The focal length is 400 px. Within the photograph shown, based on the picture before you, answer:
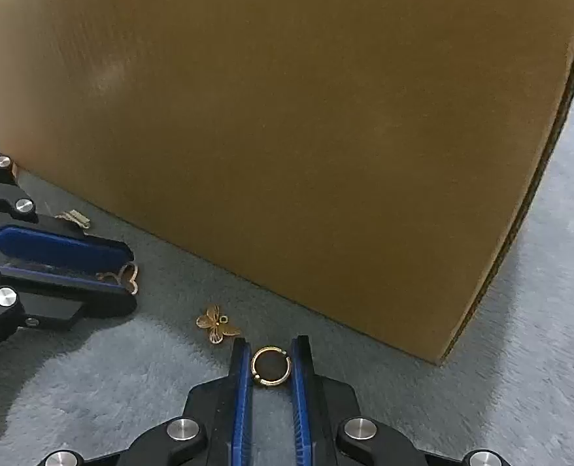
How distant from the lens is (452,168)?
0.074m

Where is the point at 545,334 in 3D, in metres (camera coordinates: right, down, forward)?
(0.096, 0.036, 0.123)

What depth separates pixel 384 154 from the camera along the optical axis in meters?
0.080

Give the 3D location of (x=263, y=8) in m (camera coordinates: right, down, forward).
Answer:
(-0.004, -0.044, 0.070)

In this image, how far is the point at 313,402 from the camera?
87 mm

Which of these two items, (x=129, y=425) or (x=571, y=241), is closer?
(x=129, y=425)

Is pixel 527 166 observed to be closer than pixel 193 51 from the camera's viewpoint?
Yes

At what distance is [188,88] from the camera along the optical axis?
9.5 cm

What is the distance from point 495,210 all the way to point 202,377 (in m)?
0.093

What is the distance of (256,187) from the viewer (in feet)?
0.352

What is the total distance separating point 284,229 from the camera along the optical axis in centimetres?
11.2

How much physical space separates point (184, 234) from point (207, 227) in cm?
1.6

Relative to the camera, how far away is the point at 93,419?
4.05 inches

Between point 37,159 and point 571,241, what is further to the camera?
point 37,159

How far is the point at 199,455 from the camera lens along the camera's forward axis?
71 millimetres

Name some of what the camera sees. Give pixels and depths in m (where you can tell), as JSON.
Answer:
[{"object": "tall cardboard box", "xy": [299, 138], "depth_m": 0.088}, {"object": "pendant", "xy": [127, 275], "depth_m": 0.147}, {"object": "small gold flower charm", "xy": [216, 325], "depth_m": 0.129}, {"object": "small gold ring", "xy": [266, 383]}]

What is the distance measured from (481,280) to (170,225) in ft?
0.357

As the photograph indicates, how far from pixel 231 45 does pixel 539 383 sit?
0.445 feet
